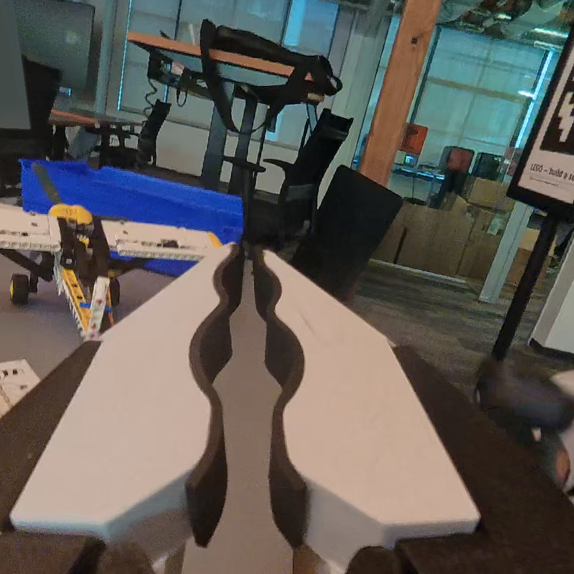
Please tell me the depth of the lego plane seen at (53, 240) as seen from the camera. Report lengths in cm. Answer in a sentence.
The depth of the lego plane seen at (53, 240) is 41.2 cm.
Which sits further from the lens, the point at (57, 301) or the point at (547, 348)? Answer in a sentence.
Of the pair the point at (547, 348) and the point at (57, 301), the one farther out is the point at (547, 348).
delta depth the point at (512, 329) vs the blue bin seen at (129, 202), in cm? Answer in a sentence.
The point at (512, 329) is farther from the camera than the blue bin seen at (129, 202) by 25.0 cm.
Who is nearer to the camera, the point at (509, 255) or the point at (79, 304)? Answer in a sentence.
Between the point at (509, 255) and the point at (79, 304), the one more in the foreground is the point at (79, 304).
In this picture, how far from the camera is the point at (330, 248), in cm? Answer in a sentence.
The picture puts the point at (330, 248) at a depth of 301.9 cm.
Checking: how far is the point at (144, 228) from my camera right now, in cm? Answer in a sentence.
The distance between the lens and the point at (144, 228) is 48.1 cm.
